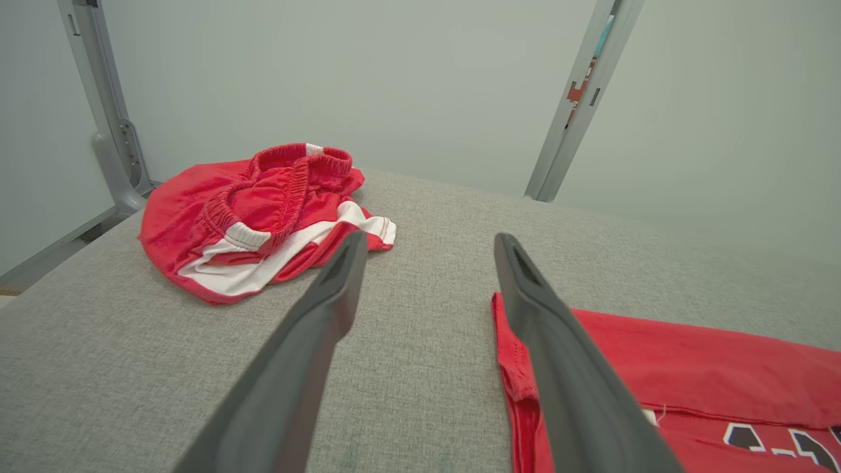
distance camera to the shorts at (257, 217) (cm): 24
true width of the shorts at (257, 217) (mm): 184
